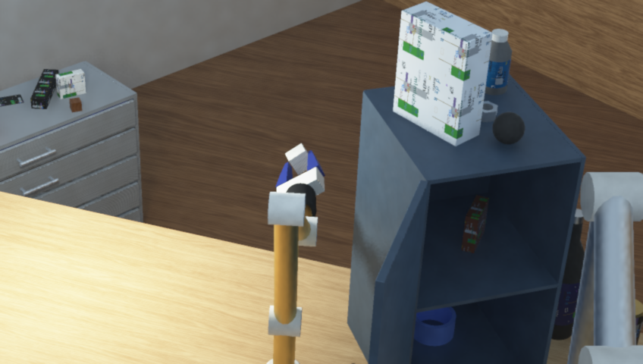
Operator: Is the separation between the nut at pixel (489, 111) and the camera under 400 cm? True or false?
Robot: true
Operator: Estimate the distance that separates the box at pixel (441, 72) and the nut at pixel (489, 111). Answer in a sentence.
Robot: It comes to 16 cm.
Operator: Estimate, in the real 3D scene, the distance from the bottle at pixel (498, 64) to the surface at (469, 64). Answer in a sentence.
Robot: That's roughly 22 cm.
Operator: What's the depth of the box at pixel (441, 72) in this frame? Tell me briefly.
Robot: Roughly 209 cm.
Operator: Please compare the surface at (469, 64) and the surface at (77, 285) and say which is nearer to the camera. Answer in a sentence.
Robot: The surface at (469, 64) is closer.
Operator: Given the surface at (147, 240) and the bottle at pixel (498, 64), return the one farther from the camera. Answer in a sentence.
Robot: It would be the surface at (147, 240).
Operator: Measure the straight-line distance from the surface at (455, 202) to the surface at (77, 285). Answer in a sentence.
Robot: My estimate is 84 cm.
